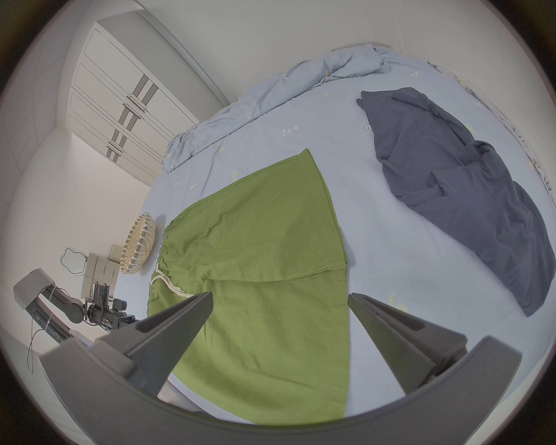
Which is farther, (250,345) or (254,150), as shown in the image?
(254,150)

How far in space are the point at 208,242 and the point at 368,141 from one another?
0.399m

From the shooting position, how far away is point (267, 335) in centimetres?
18.4

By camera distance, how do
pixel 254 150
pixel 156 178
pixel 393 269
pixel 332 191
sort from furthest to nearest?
1. pixel 156 178
2. pixel 254 150
3. pixel 332 191
4. pixel 393 269

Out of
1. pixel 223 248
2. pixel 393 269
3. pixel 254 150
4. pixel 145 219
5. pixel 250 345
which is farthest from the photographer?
pixel 145 219

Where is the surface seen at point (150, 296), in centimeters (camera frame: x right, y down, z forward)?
(-34.5, 20.0, 30.6)

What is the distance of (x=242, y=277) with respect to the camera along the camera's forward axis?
22.6 centimetres

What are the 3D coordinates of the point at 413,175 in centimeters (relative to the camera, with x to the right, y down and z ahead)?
(20.7, -7.1, 17.4)

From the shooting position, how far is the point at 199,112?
1035mm

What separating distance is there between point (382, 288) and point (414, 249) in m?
0.066

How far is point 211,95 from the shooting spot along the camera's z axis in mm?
1161

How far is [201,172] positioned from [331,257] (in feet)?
1.855

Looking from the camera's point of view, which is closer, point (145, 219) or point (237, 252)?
point (237, 252)

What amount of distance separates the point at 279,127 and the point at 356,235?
394mm

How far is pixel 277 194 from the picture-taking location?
0.941 ft

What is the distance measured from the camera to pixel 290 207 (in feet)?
0.845

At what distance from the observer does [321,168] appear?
0.276 meters

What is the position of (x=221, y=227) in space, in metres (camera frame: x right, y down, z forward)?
(-0.123, 0.011, 0.314)

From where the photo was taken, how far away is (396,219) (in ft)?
0.578

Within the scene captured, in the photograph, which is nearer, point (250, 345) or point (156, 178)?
point (250, 345)

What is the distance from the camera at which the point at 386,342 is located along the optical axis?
49 millimetres

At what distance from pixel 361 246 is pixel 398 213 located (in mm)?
75

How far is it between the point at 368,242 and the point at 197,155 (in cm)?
81.2
